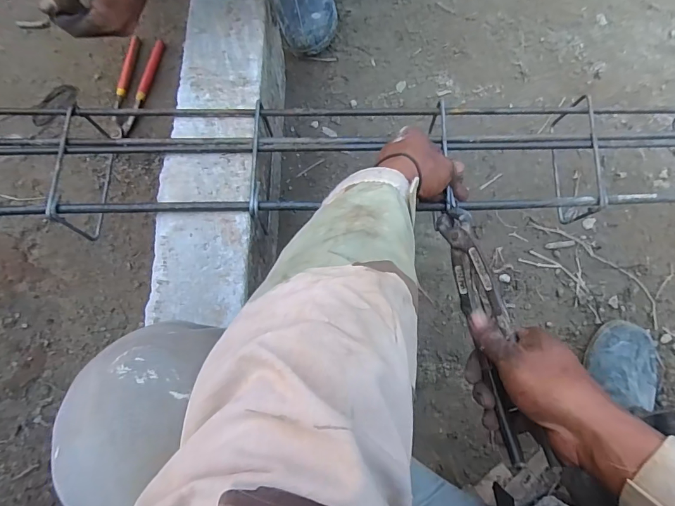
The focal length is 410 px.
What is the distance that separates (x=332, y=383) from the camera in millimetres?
179

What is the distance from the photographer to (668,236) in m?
0.663

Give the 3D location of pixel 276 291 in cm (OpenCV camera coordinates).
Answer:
(-3.5, 2.2, 23.3)

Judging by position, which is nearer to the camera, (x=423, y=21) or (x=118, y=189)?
(x=118, y=189)

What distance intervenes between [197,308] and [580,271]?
58.1cm

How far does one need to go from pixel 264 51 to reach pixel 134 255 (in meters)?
0.357

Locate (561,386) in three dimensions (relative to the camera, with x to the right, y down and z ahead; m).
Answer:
(0.164, 0.098, 0.301)

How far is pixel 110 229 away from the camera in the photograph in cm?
63.4

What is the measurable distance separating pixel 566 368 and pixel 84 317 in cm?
61.1

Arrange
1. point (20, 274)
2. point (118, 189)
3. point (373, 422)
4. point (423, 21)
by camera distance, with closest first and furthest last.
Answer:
1. point (373, 422)
2. point (20, 274)
3. point (118, 189)
4. point (423, 21)

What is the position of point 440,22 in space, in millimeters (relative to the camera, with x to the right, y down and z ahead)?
(190, -426, 749)

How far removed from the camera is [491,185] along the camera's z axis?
0.673 metres

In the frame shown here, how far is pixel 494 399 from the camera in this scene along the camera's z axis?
0.352 meters

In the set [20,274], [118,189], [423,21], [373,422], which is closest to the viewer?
[373,422]

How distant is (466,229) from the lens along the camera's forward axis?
1.400 feet

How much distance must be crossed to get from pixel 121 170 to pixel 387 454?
65.9 cm

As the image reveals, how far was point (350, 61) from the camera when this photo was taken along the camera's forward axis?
733 mm

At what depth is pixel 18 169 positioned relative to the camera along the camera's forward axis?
64.9 centimetres

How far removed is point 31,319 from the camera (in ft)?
1.915

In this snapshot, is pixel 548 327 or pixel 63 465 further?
pixel 548 327

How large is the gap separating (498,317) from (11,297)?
0.646 m

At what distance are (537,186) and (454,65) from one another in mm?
261
